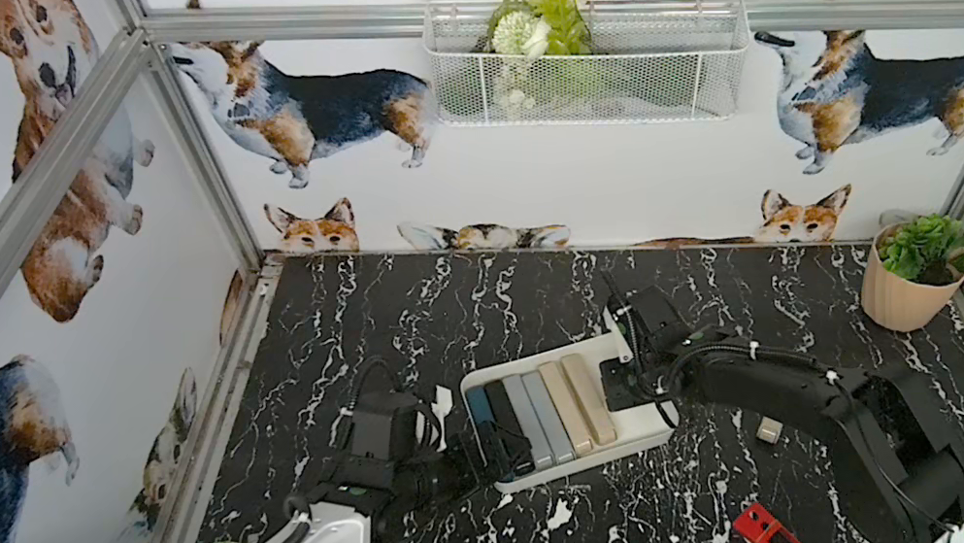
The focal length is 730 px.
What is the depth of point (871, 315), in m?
1.132
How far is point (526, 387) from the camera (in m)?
1.018
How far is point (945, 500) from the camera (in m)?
0.573
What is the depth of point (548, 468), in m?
0.950
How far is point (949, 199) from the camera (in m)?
1.204
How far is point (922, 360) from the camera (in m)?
1.091
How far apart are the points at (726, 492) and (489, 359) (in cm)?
39.3
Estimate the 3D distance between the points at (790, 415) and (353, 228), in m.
0.864
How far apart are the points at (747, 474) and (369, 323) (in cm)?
61.7
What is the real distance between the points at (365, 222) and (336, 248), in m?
0.078
